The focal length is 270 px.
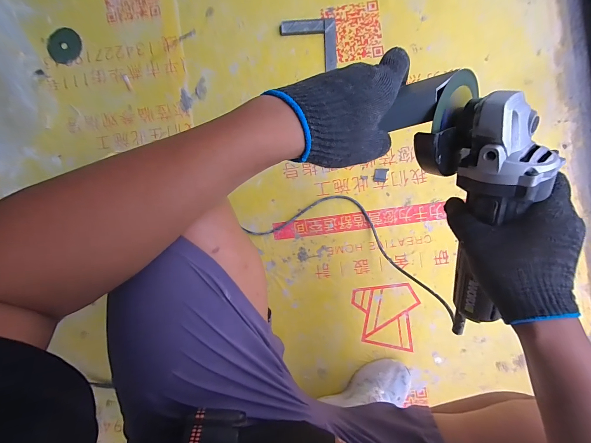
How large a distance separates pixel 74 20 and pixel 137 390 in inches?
33.94

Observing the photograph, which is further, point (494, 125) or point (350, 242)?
point (350, 242)

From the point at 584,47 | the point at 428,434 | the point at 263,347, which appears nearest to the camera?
the point at 263,347

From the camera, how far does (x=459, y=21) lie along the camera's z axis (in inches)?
25.60

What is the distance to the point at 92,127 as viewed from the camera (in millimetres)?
698

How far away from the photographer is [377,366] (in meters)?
0.665

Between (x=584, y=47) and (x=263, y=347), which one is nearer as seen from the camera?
(x=263, y=347)

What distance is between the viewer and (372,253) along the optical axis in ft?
2.220

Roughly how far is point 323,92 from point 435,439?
439mm

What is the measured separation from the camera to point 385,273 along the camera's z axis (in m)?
0.676

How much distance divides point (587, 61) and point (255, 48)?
79.6 centimetres

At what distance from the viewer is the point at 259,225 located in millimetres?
700

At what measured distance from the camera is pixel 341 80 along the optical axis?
8.87 inches

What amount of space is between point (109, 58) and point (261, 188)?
1.639 ft

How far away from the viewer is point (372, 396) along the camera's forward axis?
1.969ft

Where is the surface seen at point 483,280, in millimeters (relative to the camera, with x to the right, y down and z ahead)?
(189, 59, 273)

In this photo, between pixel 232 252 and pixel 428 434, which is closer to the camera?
pixel 232 252

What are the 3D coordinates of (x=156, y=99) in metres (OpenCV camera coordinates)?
(-0.352, -0.310, 0.684)

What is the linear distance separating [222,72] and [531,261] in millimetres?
721

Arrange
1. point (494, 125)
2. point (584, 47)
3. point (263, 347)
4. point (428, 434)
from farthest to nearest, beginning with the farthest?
1. point (584, 47)
2. point (428, 434)
3. point (263, 347)
4. point (494, 125)

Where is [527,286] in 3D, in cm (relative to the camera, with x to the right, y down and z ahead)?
(20.8, 5.9, 24.3)

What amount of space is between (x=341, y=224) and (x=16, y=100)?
2.716 ft

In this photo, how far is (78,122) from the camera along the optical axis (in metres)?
0.695
